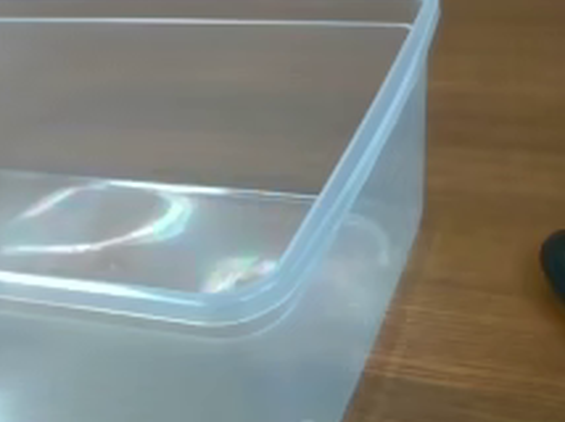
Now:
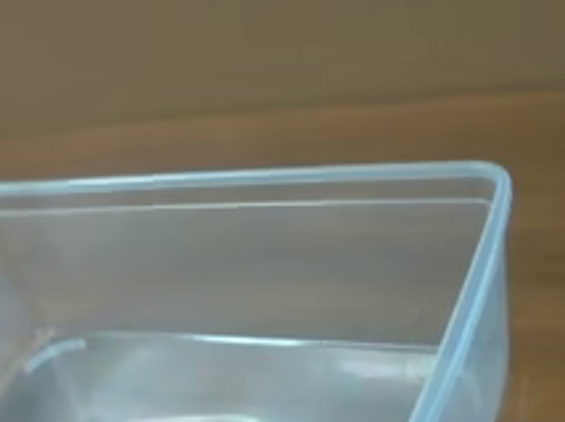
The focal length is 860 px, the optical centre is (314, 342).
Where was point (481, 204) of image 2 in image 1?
[402, 27]
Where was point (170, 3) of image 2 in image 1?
out of view
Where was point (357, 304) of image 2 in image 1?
[263, 146]
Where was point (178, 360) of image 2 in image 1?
[63, 203]
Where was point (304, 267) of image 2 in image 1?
[206, 99]
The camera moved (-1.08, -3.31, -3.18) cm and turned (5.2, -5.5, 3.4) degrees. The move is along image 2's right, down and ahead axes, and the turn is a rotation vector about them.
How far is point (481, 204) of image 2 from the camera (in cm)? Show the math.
Same point in image 1: (402, 27)
Lens distortion: small
With the camera's turn undone = (402, 27) rotated by (-5.2, 5.5, -3.4) degrees = (466, 102)
Shift in y = 102 − 204 = -102 px
Pixels from centre = 102 − 342 = -240 px
Depth = (focal length × move down − pixels from centre × move ahead) / shift = (860 × (-3.31) − (-240) × (-3.18)) / (-102) = (-2846.6 − 763.2) / (-102) = -3609.8 / (-102) = 35.4 cm
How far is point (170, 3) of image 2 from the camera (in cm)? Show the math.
Same point in image 1: out of view, so can't triangulate
Depth by eye ≈ 67.5 cm
